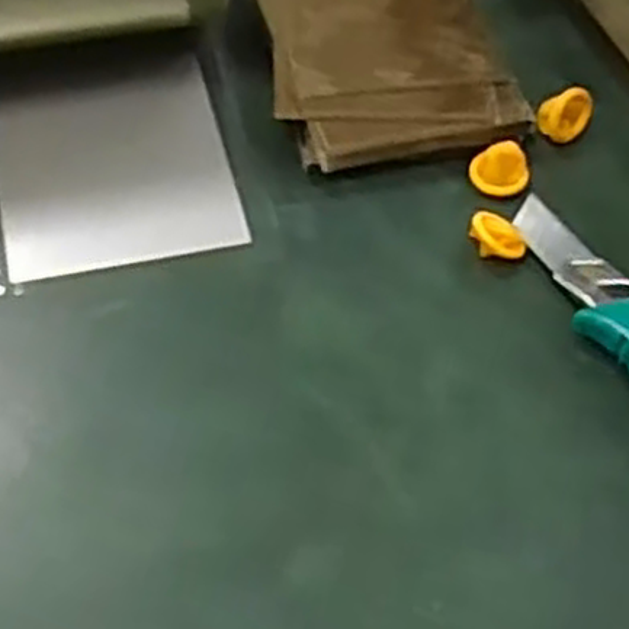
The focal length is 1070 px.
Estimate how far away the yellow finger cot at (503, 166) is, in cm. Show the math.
Opposite edges: (467, 171), (530, 171)
Physical size ~ 2.2 cm
Size in the image = 530 - 467 = 63 px
Depth = focal length * physical size / size in the image = 1070 * 2.2 / 63 = 37.4 cm
